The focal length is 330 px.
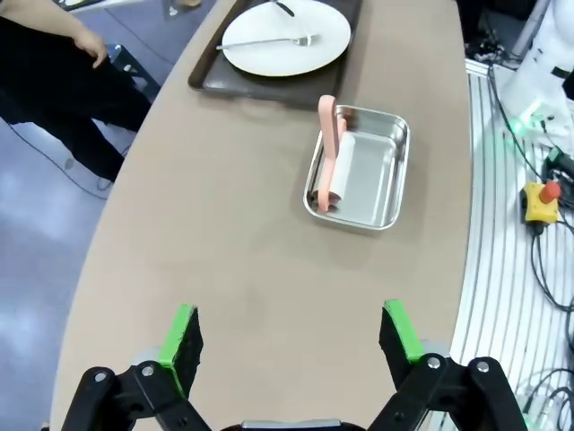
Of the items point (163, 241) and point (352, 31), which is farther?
point (352, 31)

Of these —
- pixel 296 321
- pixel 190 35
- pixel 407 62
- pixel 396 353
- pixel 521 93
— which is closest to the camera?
pixel 396 353

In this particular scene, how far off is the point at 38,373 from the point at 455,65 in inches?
84.71

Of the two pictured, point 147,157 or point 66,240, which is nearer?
point 147,157

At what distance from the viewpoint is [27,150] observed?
1736mm

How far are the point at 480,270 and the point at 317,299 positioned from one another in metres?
0.363

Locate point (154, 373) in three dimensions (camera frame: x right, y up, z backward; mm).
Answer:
(-43, -50, -93)

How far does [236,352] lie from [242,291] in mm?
87

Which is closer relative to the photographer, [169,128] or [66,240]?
[169,128]

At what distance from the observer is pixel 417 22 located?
1.948 feet

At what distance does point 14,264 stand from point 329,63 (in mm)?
2017

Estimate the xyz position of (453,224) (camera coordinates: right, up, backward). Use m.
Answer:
(0.251, -0.006, -0.445)

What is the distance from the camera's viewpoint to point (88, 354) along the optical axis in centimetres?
44.0

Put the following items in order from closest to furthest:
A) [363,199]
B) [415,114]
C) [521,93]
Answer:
[363,199] → [415,114] → [521,93]

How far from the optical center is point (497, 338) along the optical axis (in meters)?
0.510

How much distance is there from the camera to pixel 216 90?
22.06 inches

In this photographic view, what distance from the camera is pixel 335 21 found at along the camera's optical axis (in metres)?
0.579

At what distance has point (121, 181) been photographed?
1.757 feet

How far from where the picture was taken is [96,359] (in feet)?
1.431

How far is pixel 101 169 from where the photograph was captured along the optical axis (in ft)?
4.099

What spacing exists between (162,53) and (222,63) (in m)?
1.502

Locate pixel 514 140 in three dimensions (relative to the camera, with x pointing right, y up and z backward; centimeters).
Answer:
(54.6, 19.2, -62.9)

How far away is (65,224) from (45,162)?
543 mm
